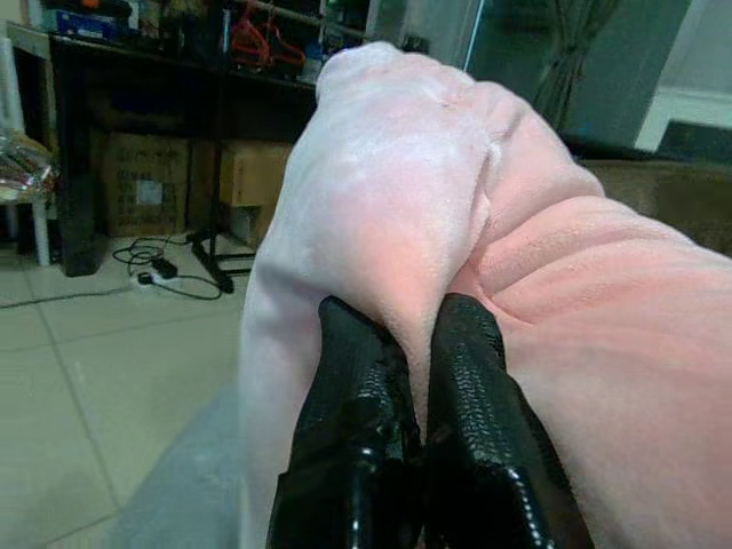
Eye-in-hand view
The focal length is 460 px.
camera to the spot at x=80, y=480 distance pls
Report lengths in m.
0.832

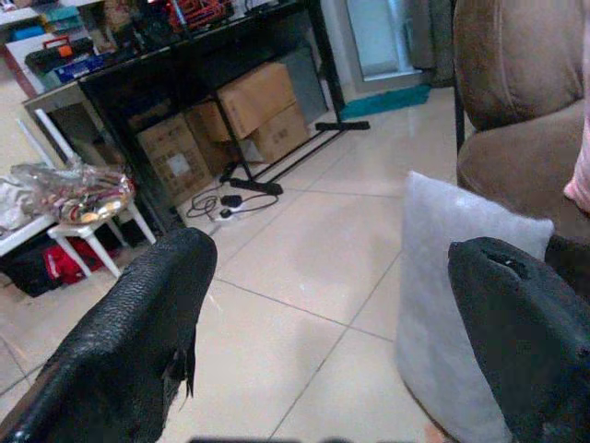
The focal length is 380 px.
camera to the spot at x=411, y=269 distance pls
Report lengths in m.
0.592

